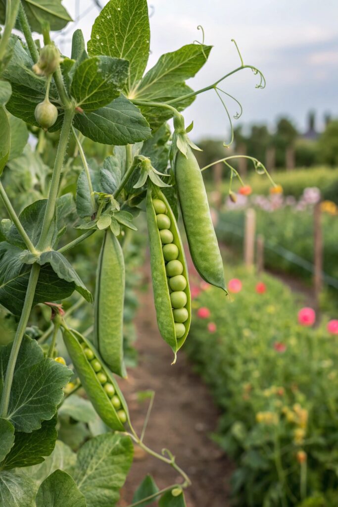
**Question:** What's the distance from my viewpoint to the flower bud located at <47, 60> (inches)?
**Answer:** ~13.5 in

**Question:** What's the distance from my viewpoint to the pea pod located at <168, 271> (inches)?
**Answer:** ~16.4 in

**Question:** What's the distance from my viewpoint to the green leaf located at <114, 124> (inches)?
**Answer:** ~15.5 in

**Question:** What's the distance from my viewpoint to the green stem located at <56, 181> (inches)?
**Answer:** ~15.1 in

